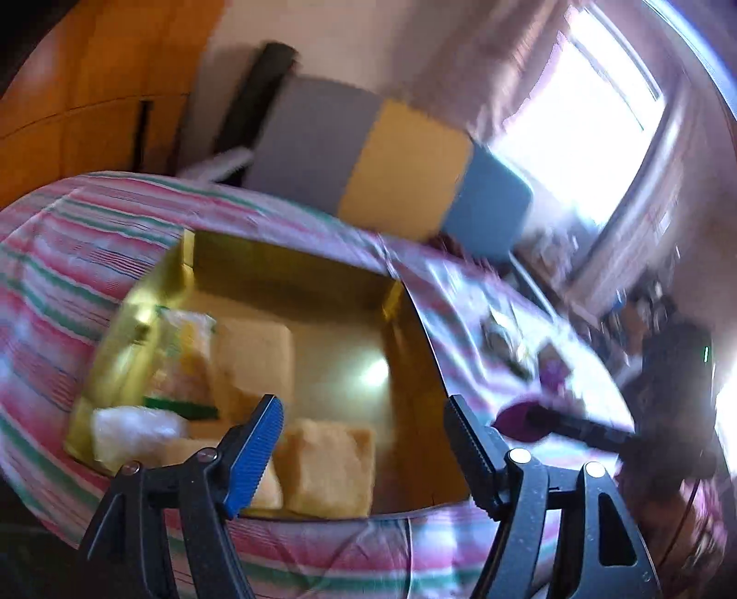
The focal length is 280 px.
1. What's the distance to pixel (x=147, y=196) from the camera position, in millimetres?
370 millimetres
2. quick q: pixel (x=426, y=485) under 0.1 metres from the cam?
no
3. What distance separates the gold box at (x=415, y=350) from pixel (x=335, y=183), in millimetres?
828 millimetres
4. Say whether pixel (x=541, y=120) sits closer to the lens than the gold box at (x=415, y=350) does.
no
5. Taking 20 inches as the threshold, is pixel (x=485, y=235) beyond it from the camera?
yes
